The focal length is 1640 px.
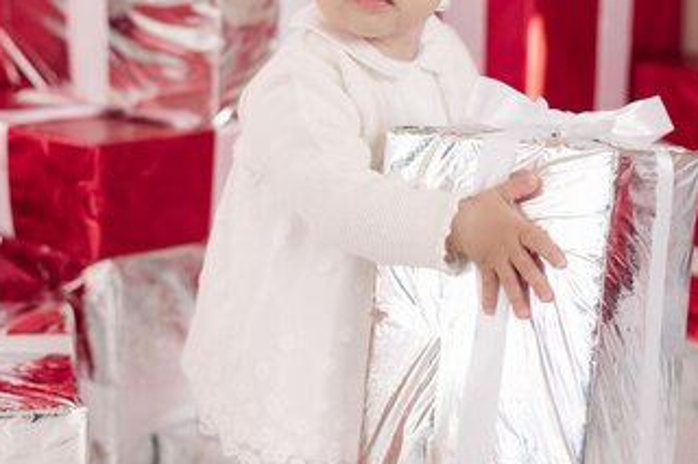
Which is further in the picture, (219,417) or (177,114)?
(177,114)

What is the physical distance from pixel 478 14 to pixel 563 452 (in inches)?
31.9

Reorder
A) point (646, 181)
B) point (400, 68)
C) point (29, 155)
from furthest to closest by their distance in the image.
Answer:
point (29, 155) → point (400, 68) → point (646, 181)

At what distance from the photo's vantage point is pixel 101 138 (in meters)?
1.59

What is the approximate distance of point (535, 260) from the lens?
1.14 m

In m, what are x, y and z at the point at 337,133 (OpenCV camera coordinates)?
(-0.01, -0.08, 1.28)

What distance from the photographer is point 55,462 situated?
4.20ft

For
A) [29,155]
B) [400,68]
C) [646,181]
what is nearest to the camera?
[646,181]

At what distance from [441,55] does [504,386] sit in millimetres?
379

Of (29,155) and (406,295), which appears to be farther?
(29,155)

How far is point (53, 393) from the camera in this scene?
130 cm

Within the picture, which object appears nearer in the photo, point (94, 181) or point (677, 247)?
point (677, 247)

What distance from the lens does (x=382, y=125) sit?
1347mm

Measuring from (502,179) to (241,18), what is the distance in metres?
0.55

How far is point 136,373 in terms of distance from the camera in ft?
5.45

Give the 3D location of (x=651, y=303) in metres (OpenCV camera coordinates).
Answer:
(0.21, 0.05, 1.17)

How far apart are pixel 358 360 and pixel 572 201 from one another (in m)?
0.27

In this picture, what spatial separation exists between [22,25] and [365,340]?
689 millimetres

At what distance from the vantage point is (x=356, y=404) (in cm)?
132

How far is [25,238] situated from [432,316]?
635mm

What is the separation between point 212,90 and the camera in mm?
1636

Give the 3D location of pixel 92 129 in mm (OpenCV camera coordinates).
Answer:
(-258, -103, 1641)

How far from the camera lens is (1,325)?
1451 mm
